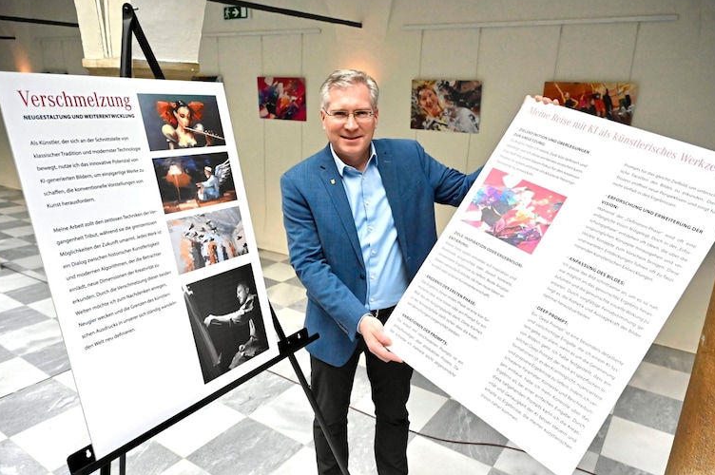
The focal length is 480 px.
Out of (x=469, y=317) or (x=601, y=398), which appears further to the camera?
(x=469, y=317)

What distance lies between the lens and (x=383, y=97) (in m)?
5.56

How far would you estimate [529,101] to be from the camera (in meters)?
1.65

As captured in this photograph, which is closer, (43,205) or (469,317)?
(43,205)

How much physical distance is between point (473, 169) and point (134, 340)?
14.1ft

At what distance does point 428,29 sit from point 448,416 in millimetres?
3805

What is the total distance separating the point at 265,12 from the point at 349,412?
5.00 meters

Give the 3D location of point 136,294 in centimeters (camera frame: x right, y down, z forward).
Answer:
(-63, 16, 137)

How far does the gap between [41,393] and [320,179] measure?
3010 mm

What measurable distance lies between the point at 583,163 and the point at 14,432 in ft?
11.9

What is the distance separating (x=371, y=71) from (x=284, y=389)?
369 cm

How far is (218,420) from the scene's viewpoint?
326cm

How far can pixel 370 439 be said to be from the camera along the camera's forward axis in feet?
10.2

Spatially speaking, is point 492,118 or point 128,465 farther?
point 492,118

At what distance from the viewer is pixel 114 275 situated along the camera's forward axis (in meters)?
1.32

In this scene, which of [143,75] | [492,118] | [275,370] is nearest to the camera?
[143,75]

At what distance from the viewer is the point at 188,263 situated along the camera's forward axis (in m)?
1.51

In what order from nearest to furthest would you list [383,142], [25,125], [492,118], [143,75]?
[25,125] < [383,142] < [143,75] < [492,118]

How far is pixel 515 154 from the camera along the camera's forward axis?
162 centimetres

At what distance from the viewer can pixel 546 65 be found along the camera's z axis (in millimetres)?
4508

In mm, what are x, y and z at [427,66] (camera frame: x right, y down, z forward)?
(743, -1814, 5166)

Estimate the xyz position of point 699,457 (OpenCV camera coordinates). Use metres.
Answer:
(0.92, 0.59, 1.29)

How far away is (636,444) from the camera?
10.4 feet
